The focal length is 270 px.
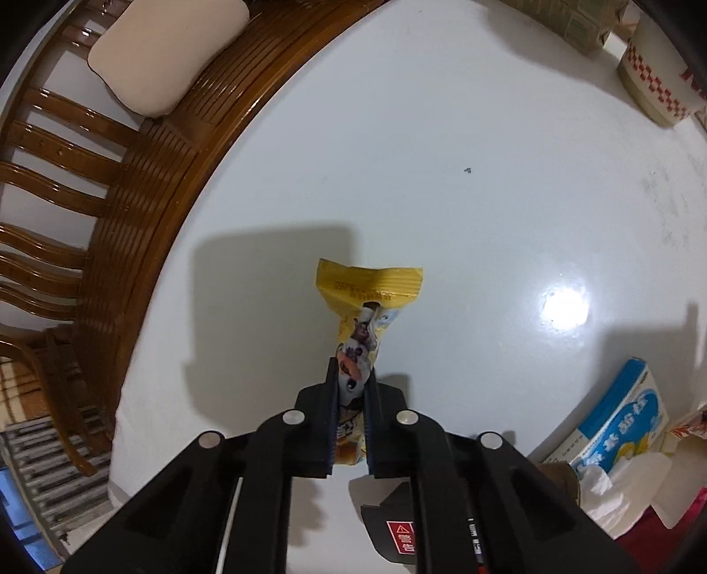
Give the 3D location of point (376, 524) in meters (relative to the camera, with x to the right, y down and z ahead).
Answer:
(0.013, 0.119, 0.104)

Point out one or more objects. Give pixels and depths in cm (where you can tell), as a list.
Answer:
- white table (442, 132): 11.6 cm
- beige cushion (163, 58)
- yellow snack wrapper (369, 291): 9.3 cm

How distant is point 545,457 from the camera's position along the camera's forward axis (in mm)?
102

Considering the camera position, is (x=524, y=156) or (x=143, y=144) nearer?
(x=524, y=156)

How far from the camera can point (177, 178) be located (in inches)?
17.59

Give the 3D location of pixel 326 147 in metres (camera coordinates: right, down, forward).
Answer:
(-0.013, -0.083, 0.133)

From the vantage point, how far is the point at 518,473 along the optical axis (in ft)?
0.163

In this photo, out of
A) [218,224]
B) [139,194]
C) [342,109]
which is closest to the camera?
[342,109]

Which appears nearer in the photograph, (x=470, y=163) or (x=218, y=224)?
(x=470, y=163)

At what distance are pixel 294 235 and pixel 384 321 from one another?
0.072 m

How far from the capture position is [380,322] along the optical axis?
0.095 m

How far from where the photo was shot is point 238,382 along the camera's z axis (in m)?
0.151

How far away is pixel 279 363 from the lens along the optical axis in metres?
0.142

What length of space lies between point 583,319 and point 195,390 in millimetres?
242

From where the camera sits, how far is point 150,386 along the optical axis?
17.9 cm

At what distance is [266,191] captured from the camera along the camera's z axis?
14.3 cm

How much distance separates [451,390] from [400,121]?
14.1 cm

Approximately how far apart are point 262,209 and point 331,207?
0.139 ft
